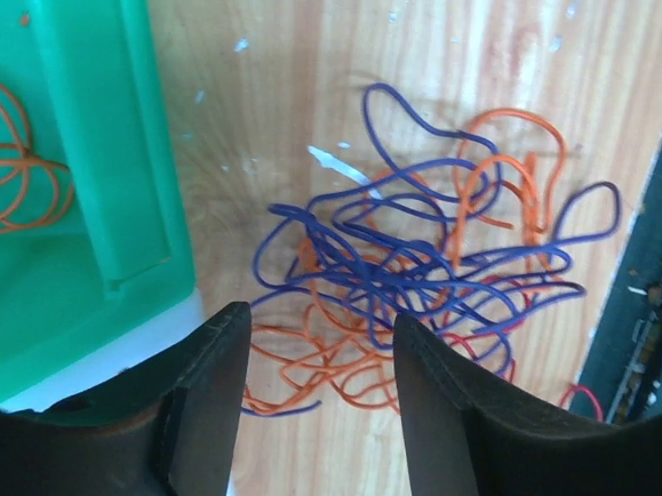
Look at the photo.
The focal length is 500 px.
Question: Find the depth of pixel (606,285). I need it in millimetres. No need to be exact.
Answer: 202 mm.

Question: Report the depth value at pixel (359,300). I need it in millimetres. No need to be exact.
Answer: 195 mm.

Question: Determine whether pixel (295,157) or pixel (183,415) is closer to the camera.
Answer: Pixel (183,415).

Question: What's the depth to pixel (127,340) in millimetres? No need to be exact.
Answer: 140 mm.

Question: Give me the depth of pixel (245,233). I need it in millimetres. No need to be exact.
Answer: 183 mm.

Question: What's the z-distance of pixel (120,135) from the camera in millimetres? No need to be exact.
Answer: 126 mm.

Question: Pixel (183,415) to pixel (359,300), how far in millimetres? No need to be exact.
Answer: 122 mm.

